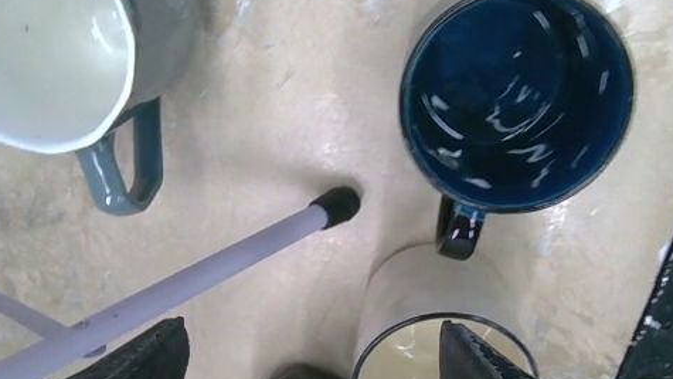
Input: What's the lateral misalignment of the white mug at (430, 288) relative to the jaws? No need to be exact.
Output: Right: 2 in.
